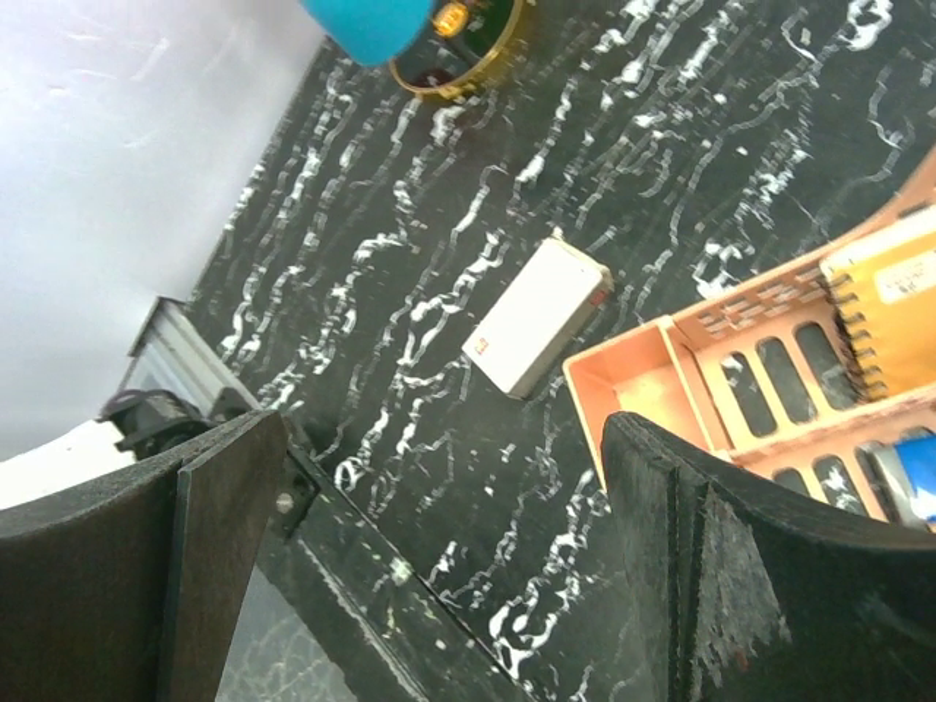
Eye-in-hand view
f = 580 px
Q: Before grasping the notebook at column 882, row 277, does the gripper need to go left?
A: No
B: Yes
A: A: No
Q: Is the small white box at column 560, row 285 inside 65 centimetres of the manipulator's finger tips?
A: No
B: Yes
A: B: Yes
Q: What forward advance puts the fingertips level with the notebook at column 882, row 277?
A: 42.8 centimetres
B: 28.3 centimetres
C: 18.7 centimetres
D: 12.4 centimetres
A: D: 12.4 centimetres
